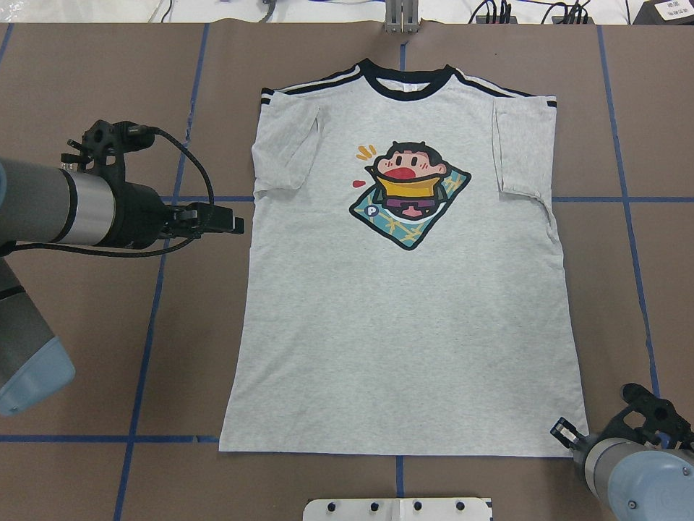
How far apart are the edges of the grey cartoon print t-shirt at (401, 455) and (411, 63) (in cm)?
71.9
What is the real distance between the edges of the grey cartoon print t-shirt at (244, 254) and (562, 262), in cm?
53.7
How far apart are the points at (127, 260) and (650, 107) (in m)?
0.99
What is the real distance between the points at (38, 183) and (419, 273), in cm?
53.4
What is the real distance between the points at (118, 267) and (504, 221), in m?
0.66
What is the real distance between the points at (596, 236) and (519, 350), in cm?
25.1
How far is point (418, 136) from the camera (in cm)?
94.2
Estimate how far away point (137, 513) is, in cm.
71.5
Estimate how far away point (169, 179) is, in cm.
90.4
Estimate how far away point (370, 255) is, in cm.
85.7
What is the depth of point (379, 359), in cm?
79.5
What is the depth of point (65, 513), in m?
0.71
